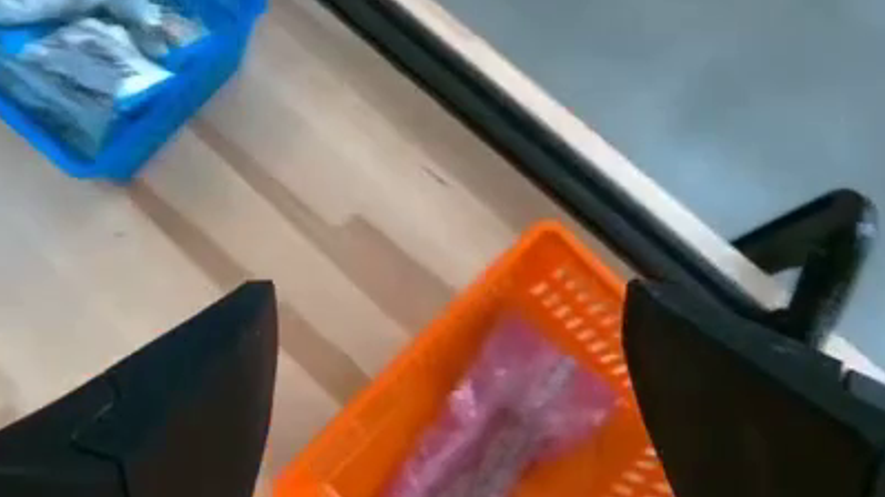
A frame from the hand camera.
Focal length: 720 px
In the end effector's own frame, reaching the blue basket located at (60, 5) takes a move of 0.161 m left, 0.019 m up and 0.234 m forward.
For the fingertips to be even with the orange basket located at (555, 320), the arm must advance 0.187 m.
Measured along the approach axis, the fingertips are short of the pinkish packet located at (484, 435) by 0.156 m.
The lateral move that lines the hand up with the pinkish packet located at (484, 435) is 0.028 m right.
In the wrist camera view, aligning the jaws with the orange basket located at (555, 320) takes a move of 0.062 m right and 0.115 m down.
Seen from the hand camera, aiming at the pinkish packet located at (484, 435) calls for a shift down.
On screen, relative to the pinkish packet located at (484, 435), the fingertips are higher.
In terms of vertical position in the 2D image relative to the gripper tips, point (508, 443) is further down.
